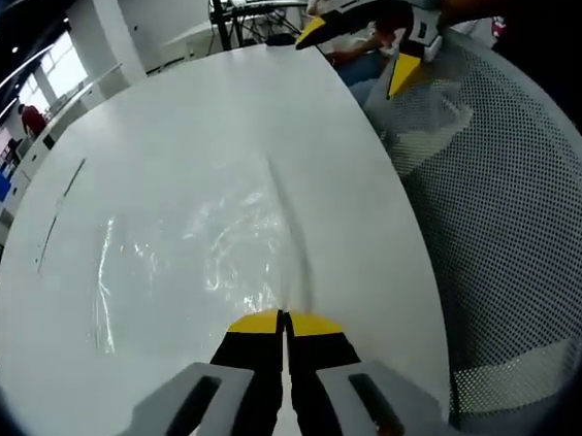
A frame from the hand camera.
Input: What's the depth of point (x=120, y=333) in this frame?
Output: 0.143 metres
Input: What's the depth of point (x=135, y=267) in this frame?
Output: 0.180 metres
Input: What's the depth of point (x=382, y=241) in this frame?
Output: 0.174 metres
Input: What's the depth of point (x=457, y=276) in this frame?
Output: 0.156 metres
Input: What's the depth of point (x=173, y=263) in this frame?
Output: 0.181 metres
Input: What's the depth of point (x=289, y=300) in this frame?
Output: 0.157 metres
